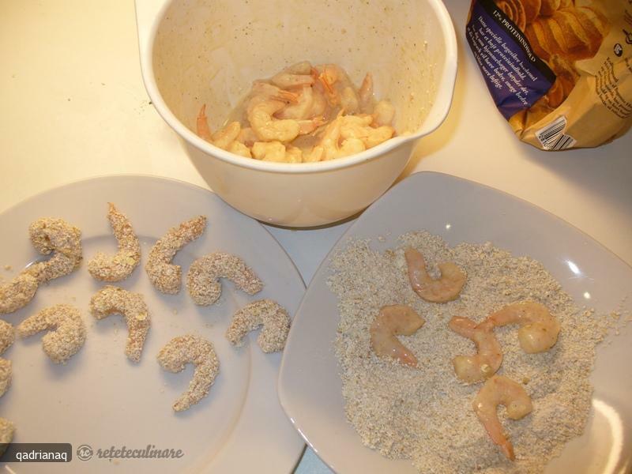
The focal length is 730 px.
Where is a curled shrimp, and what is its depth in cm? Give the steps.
Position in the image: (497, 398)
Edge pixels: (502, 375), (502, 453)
Size in the image = 453 - 375 = 78 px
True size ≈ 5.8 cm
Depth = focal length × true size / size in the image = 730 × 5.8 / 78 = 54.3 cm
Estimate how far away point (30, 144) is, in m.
0.693
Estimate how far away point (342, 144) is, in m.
0.590
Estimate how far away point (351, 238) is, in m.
0.596
